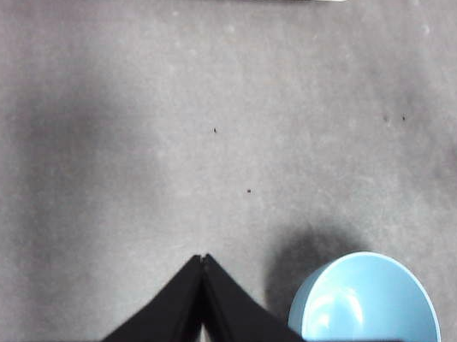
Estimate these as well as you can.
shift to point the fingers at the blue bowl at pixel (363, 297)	0.139 m to the right; 0.135 m down
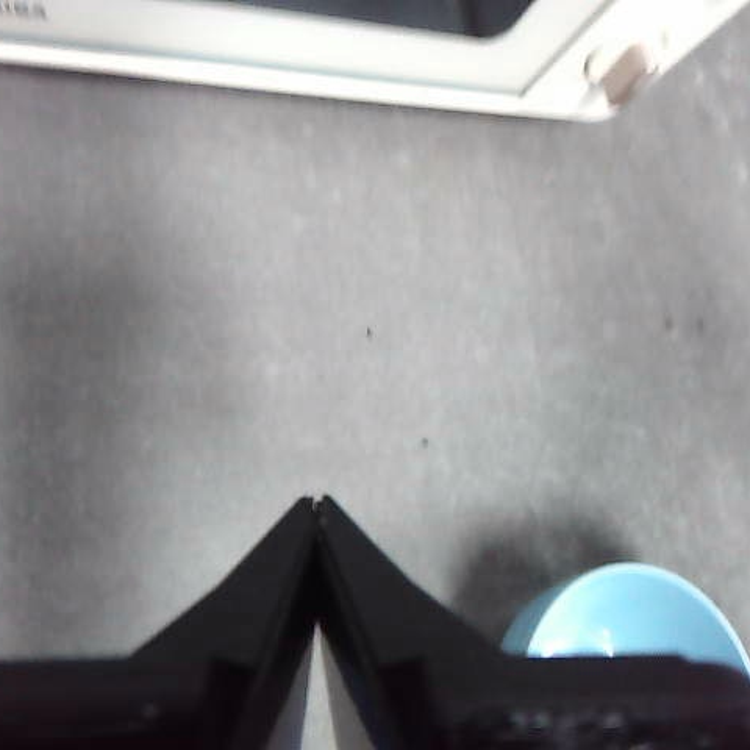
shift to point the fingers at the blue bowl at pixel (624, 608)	0.139 m to the right; 0.141 m down
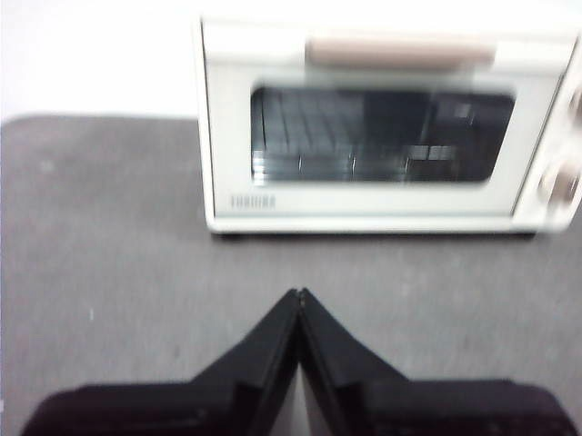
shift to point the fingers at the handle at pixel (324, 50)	0.018 m to the right; 0.081 m up
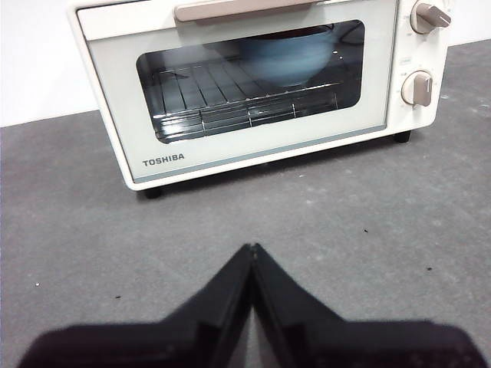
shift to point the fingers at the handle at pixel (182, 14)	0.058 m to the left; 0.101 m up
